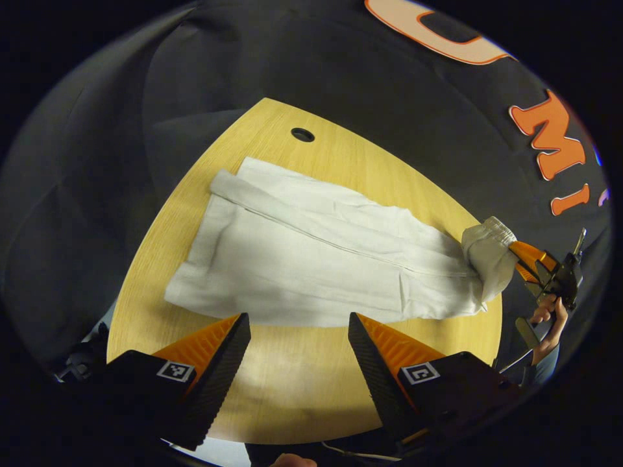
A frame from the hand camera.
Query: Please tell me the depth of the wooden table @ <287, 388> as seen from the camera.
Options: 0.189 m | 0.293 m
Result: 0.189 m
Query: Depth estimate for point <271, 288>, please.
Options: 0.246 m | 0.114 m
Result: 0.246 m
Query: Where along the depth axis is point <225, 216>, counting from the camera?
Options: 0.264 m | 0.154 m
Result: 0.264 m
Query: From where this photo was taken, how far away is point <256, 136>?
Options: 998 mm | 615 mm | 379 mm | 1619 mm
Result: 379 mm
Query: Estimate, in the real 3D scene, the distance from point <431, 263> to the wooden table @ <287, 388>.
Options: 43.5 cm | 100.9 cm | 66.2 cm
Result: 43.5 cm
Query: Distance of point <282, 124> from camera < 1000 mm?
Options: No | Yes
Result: Yes
